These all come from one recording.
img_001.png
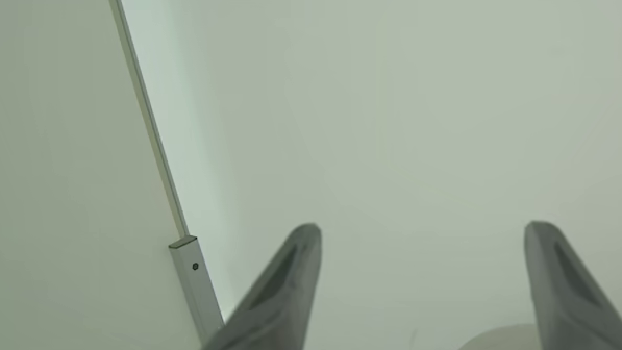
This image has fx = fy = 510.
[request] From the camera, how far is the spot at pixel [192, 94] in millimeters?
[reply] 908 millimetres.
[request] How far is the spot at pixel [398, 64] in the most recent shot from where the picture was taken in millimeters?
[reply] 668 millimetres.
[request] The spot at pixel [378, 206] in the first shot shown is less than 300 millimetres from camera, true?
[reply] No.
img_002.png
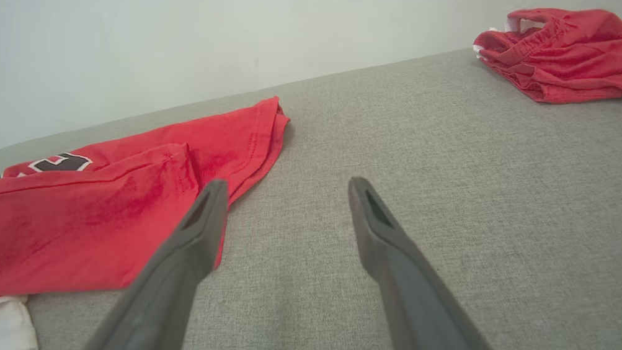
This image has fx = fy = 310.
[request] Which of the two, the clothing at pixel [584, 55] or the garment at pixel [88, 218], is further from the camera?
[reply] The clothing.
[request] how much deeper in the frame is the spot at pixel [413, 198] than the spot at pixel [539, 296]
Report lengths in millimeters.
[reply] 60 millimetres.
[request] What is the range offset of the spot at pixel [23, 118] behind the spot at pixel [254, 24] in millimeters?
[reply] 94 millimetres.
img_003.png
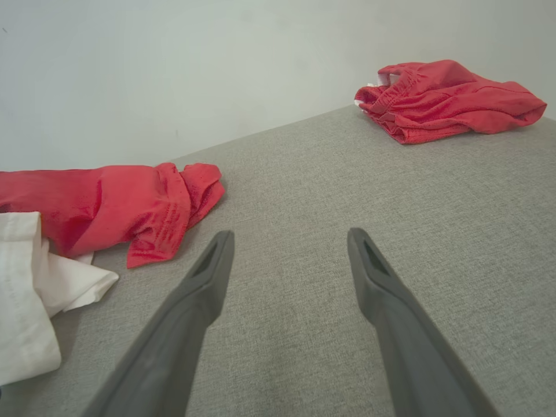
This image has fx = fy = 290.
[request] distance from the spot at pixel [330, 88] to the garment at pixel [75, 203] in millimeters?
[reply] 506 millimetres.
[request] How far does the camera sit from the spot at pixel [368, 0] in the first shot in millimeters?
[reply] 675 millimetres.
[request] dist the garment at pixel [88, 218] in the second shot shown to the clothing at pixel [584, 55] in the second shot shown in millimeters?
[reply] 430 millimetres.
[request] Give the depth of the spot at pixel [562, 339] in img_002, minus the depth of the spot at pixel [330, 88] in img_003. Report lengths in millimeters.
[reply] -466 millimetres.
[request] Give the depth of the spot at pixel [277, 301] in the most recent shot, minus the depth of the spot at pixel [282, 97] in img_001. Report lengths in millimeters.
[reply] -623 millimetres.
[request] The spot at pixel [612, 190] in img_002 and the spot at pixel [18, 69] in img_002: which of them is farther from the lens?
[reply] The spot at pixel [18, 69] in img_002.
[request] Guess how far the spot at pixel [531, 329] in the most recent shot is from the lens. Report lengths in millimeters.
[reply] 123 millimetres.
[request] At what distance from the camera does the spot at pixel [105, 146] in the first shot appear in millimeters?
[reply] 781 millimetres.
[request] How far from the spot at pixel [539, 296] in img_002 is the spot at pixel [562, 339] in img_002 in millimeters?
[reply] 21 millimetres.
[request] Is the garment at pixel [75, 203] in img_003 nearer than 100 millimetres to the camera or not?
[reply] No.
